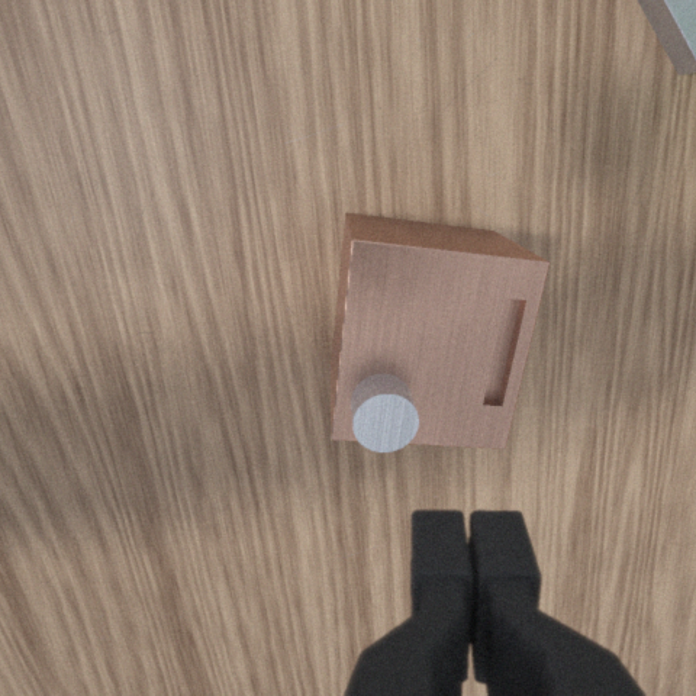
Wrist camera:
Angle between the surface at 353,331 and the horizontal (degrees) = 0
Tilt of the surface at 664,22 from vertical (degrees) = 0
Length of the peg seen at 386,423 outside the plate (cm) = 1.9
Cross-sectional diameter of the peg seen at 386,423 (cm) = 2.6
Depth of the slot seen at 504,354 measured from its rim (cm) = 0.6
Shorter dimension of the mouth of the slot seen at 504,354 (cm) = 0.9
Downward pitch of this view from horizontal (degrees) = 68
